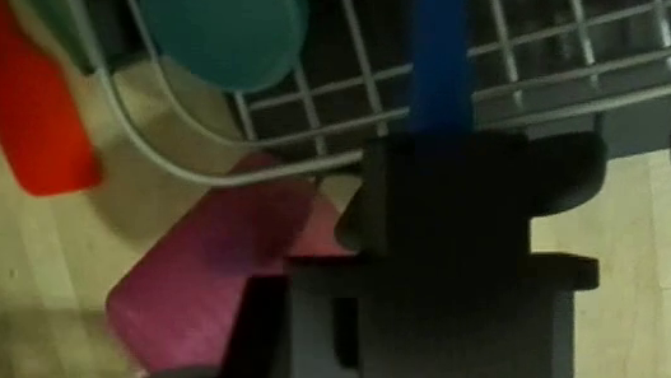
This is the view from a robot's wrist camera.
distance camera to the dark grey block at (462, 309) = 28.1 cm
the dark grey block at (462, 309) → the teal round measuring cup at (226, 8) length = 16.6 cm
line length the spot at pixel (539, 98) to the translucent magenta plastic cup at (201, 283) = 15.7 cm
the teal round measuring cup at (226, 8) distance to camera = 37.7 cm
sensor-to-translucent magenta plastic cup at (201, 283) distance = 34.7 cm
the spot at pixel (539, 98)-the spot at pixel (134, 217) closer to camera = The spot at pixel (539, 98)
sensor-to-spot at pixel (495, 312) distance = 28.2 cm
